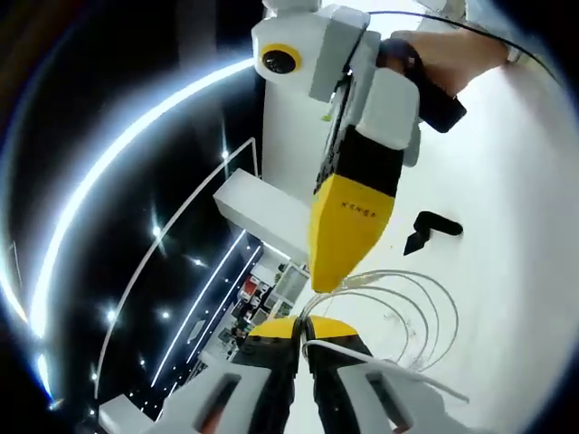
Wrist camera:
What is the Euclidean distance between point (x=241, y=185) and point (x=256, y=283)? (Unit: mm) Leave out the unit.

2829

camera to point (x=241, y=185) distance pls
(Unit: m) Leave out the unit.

3.151

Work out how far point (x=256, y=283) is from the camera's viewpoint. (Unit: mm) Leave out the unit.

4901

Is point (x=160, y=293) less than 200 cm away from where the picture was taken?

no

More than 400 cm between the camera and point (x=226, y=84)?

no

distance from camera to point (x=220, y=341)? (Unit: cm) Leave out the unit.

452.9

